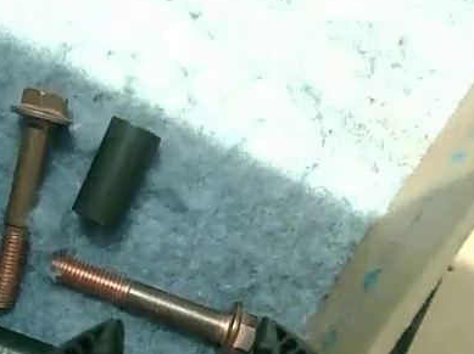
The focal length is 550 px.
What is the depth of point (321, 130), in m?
0.192
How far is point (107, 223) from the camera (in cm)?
17.9
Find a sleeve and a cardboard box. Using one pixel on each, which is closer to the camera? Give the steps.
Sleeve: pixel (116, 169), depth ≈ 17.7 cm
Cardboard box: pixel (442, 248), depth ≈ 14.4 cm
Depths: 14.4 < 17.7
Answer: cardboard box
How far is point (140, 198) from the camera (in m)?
0.193
